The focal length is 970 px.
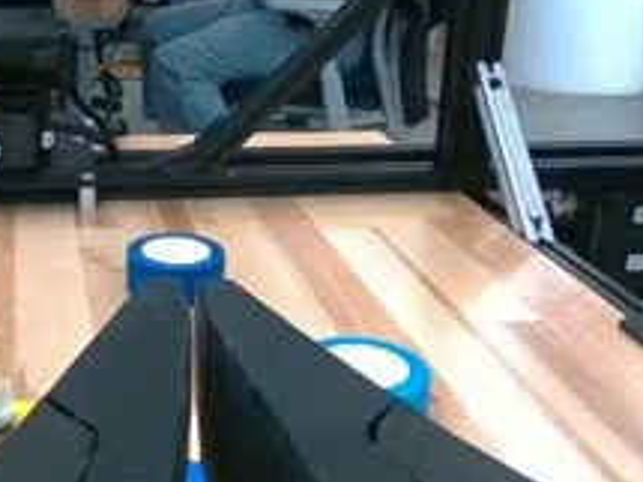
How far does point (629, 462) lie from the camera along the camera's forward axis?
0.484 m

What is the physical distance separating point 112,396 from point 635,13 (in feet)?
16.093

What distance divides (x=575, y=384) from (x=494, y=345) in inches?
1.93

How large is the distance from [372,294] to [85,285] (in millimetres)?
179

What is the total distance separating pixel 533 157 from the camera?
867 mm

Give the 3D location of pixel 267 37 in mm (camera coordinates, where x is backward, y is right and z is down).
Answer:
(-2286, -129, -479)

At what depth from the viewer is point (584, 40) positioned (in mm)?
4668

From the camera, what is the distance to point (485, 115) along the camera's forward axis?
79.6 cm

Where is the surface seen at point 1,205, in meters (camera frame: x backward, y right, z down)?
(-0.721, -0.246, -0.026)

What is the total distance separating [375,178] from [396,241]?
11.3 centimetres

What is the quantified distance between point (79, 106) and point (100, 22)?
1105mm

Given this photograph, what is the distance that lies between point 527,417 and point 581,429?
2.4 centimetres

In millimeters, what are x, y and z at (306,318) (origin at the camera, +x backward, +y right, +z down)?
(-588, -11, 45)

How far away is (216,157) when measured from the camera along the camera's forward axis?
2.538ft

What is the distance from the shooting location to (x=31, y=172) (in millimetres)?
724

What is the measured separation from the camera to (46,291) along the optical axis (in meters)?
0.587

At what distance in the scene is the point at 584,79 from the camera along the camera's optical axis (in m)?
4.737

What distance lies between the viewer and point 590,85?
15.559ft
